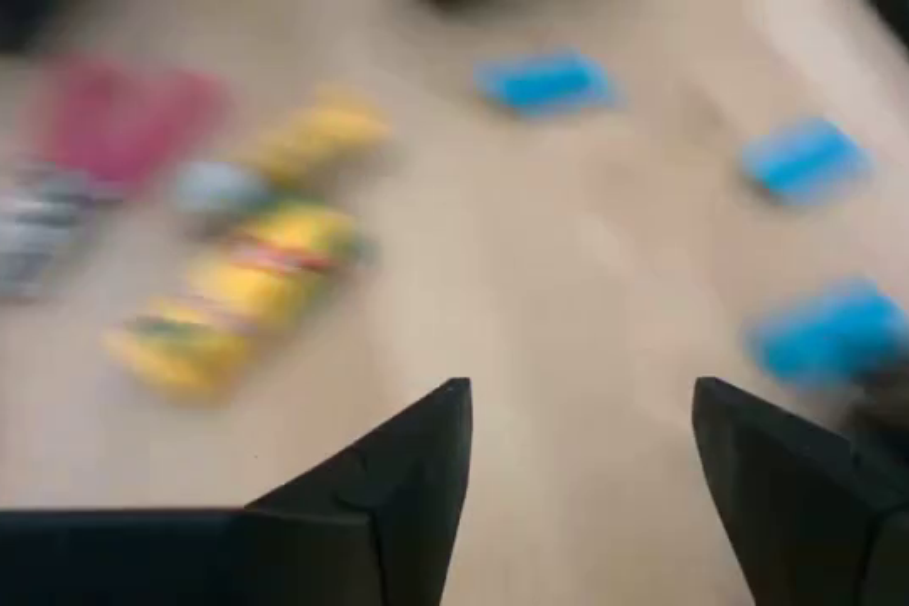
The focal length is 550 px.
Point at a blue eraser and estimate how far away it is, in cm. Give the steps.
Pixel: (551, 83)
Edge pixels: (484, 92), (606, 75)
Size in pixels = sqrt((606 - 484)^2 + (92 - 75)^2) = 123 px
True size: about 6.5 cm
Depth = focal length * true size / size in pixels = 550 * 6.5 / 123 = 29.1 cm
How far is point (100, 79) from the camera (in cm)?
29.2
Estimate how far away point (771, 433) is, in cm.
7.9
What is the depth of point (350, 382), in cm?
22.5
